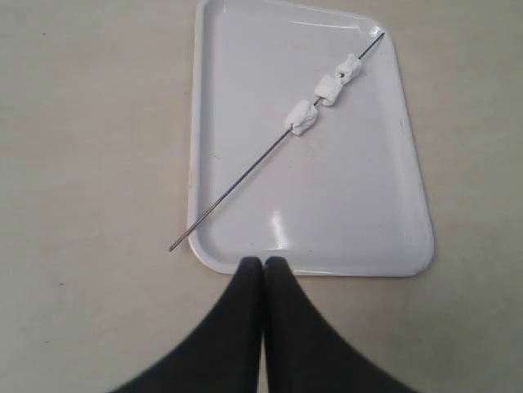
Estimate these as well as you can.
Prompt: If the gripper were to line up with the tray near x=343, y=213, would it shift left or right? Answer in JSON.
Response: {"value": "right"}

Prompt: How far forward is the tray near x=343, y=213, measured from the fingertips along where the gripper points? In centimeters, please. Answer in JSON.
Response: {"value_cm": 20}

